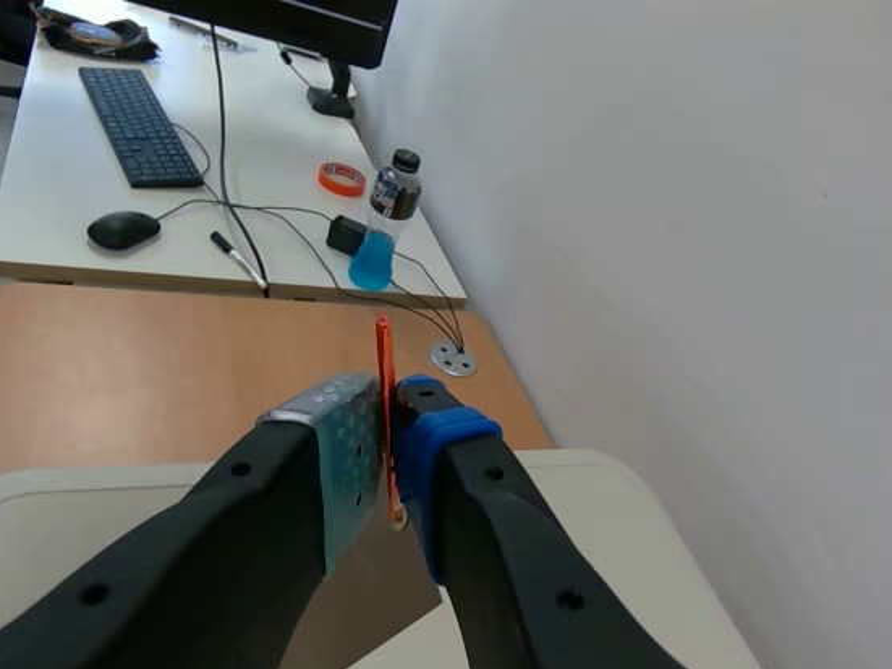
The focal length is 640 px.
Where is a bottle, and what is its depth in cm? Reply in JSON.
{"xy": [397, 185], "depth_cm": 90.8}
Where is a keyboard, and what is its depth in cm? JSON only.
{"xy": [152, 154], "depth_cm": 105.3}
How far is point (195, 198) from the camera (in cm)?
103.1
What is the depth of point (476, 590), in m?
0.08
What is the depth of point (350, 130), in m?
1.42
